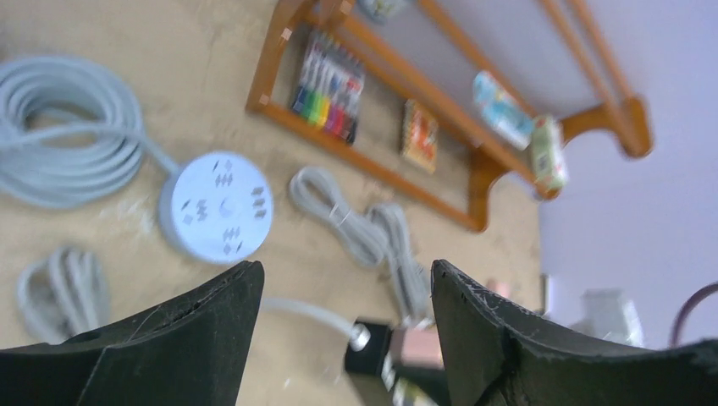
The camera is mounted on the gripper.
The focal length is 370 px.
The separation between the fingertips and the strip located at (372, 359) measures 0.170 metres.
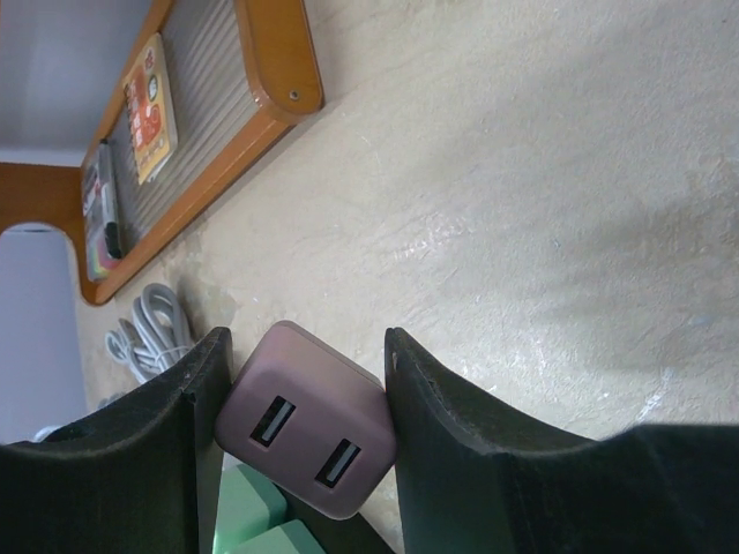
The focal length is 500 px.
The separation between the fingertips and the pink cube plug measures 0.038 metres.
